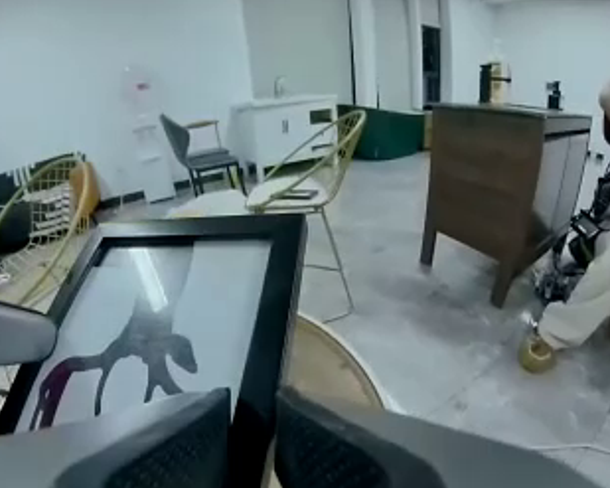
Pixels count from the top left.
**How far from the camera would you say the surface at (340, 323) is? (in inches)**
44.3 in, roughly.

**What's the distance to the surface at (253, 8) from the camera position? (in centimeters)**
Depth: 276.2 cm.

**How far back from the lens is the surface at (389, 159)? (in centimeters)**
I'd estimate 357.5 cm.

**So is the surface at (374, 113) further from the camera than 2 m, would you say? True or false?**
true

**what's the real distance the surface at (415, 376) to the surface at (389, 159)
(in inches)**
Around 122.7 in.

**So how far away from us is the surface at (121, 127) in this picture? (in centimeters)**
Looks like 245.6 cm.

